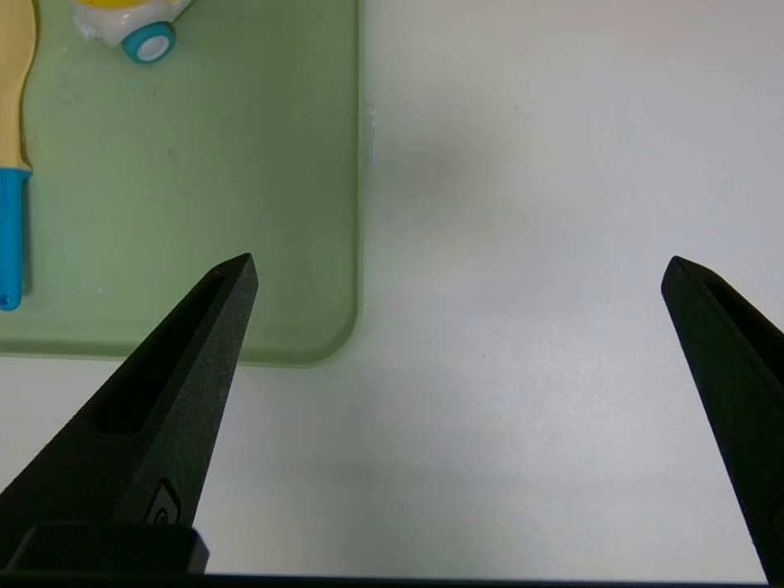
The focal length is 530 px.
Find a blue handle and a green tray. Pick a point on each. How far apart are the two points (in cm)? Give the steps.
Blue handle: pixel (10, 176), depth ≈ 28.3 cm
Green tray: pixel (195, 153), depth ≈ 28.8 cm
Difference in the image plane ≈ 9.9 cm
Depth difference = 28.8 − 28.3 = 0.5 cm
Straight-line distance = √(difference in the image plane² + depth difference²) = √(9.9² + 0.5²) = 9.9 cm
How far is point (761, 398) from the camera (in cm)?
8.1
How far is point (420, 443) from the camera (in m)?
0.302
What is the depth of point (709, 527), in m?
0.296
